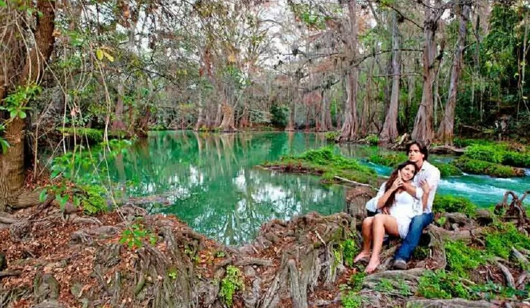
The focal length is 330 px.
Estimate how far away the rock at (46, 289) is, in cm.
267.0
